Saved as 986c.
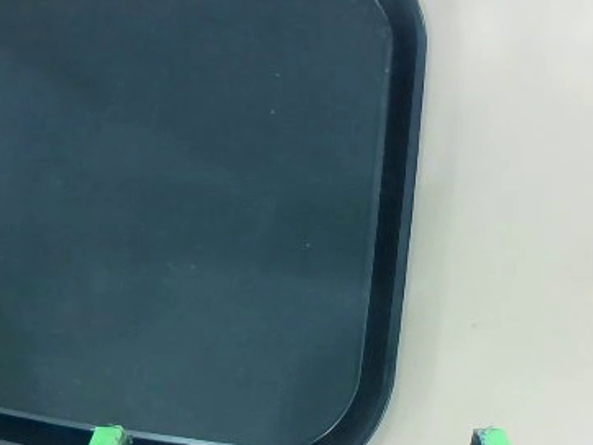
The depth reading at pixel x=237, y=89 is 283 millimeters.
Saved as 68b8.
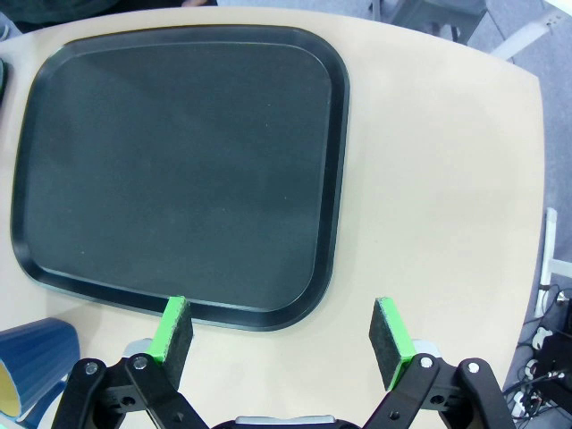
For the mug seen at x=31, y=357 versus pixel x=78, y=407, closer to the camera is pixel x=78, y=407.
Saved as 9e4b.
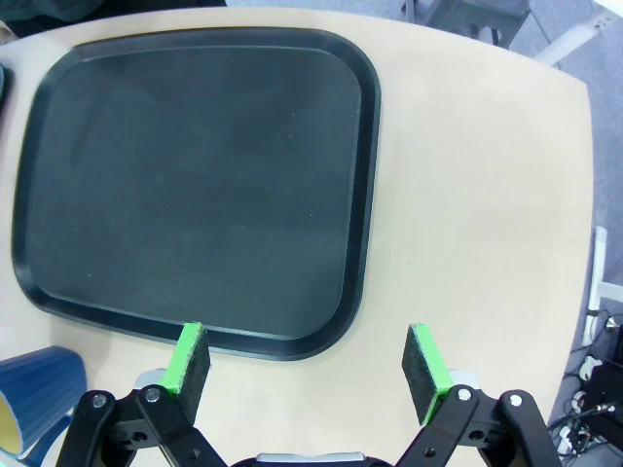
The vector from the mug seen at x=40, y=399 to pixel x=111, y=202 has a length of 184 millimeters.
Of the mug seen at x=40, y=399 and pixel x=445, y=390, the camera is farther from the mug seen at x=40, y=399.
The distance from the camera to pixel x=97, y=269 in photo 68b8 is 281 millimeters.
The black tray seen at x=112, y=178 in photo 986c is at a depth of 282 millimeters.
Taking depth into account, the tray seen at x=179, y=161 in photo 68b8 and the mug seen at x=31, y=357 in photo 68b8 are 229 millimeters apart.
